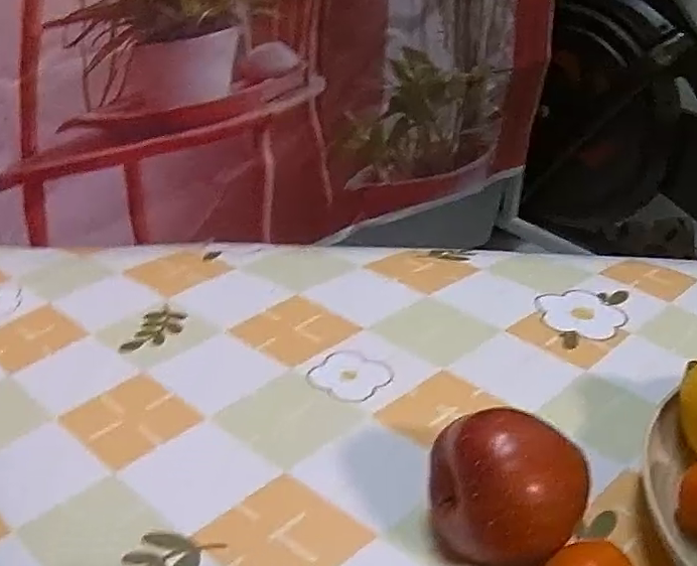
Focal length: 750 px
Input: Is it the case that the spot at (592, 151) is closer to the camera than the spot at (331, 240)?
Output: no
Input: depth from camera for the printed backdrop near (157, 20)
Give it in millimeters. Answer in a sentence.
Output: It's roughly 802 mm from the lens.
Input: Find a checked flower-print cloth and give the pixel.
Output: (117, 453)
